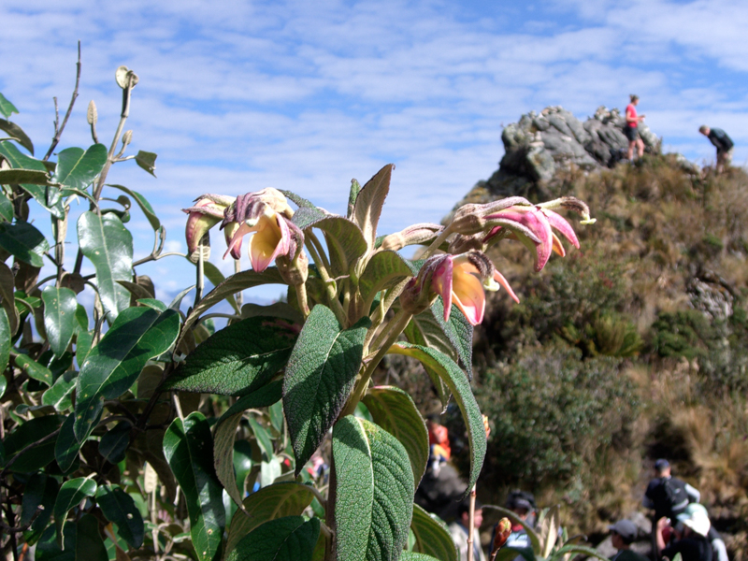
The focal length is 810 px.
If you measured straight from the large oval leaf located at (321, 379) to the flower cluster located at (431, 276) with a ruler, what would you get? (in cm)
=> 8.3
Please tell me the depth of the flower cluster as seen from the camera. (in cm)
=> 43.5
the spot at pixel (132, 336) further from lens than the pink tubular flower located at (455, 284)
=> yes
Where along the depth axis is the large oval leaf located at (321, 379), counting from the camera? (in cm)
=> 44.6
